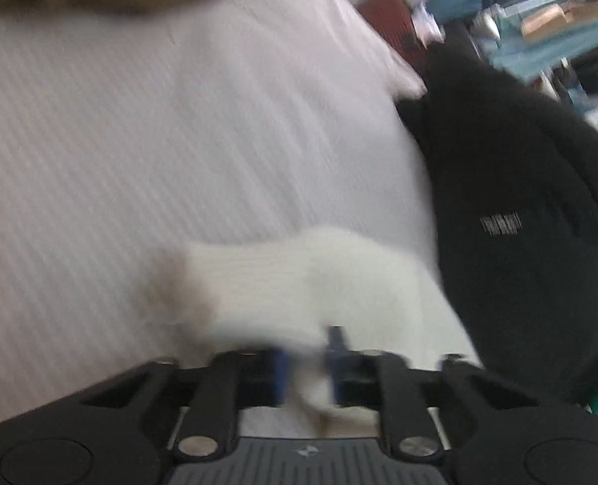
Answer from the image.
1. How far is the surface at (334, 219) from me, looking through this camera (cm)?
23.9 cm
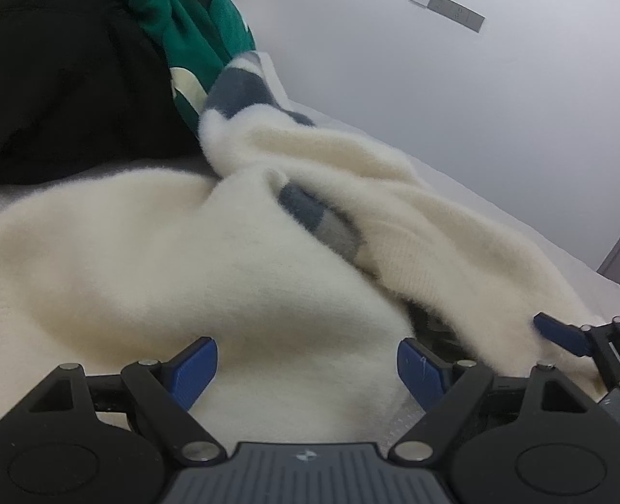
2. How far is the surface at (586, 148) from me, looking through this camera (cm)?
122.7 cm
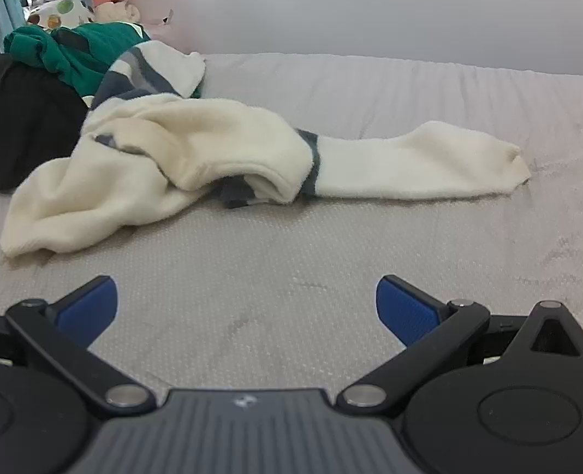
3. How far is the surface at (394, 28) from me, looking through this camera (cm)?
146.4 cm
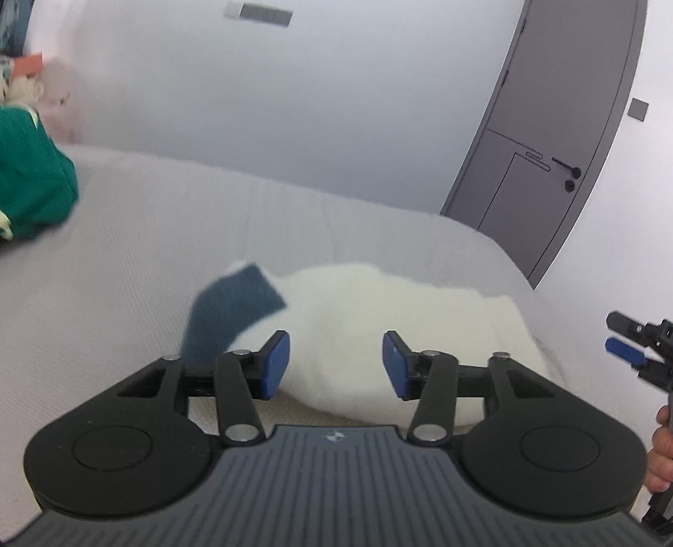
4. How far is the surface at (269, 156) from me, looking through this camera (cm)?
132.5 cm
